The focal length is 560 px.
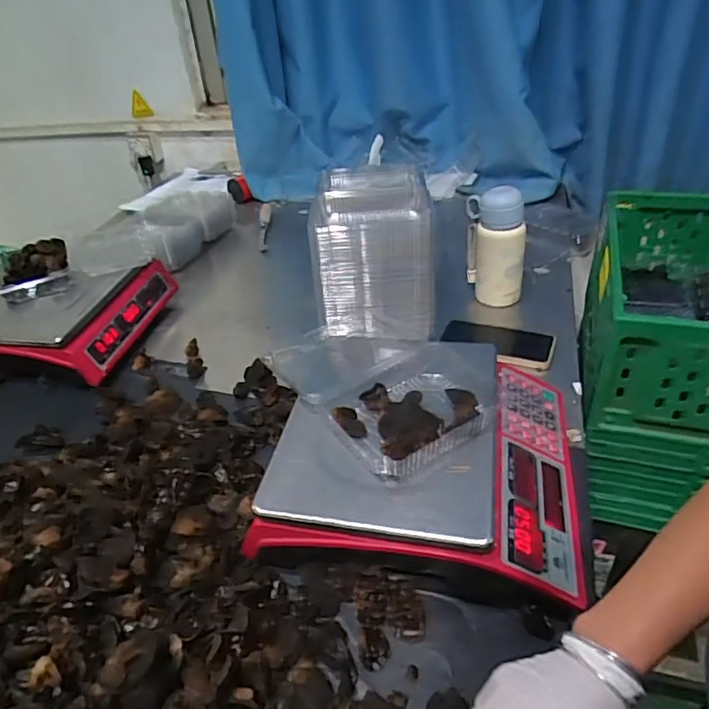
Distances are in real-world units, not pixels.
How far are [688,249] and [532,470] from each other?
25.15 inches

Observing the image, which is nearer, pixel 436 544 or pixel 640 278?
pixel 436 544

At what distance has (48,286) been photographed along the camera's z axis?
924 millimetres

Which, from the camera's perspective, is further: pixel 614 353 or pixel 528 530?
pixel 614 353

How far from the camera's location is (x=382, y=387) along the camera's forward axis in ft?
2.043

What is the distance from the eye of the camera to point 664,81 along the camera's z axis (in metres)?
1.177

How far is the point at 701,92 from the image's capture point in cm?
118.0

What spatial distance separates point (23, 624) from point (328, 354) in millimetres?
420

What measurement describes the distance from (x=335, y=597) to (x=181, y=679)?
156 millimetres

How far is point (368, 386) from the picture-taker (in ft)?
2.090

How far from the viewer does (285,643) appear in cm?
49.4

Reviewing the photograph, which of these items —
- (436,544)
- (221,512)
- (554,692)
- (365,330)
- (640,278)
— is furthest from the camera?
(640,278)

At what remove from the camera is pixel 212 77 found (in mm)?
1692

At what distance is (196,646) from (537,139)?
1.244 m

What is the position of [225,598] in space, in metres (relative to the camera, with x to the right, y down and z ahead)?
(-0.122, 0.228, 0.521)

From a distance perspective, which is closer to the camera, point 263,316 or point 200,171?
point 263,316

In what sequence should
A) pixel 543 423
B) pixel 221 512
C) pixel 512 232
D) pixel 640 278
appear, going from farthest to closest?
1. pixel 640 278
2. pixel 512 232
3. pixel 543 423
4. pixel 221 512

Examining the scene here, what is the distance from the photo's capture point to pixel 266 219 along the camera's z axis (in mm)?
1335

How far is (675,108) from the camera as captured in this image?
3.931 ft

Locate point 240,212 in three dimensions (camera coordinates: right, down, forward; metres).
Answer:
(-0.300, -0.372, 1.463)

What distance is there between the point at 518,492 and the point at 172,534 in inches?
13.93

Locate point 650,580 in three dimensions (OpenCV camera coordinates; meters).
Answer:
(0.210, 0.160, 0.411)

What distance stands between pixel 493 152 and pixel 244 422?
952 mm
